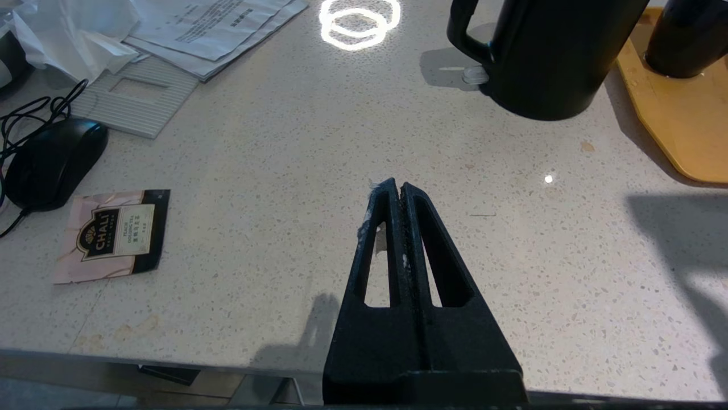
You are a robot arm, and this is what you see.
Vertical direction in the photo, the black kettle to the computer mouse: down.
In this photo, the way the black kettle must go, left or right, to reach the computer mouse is left.
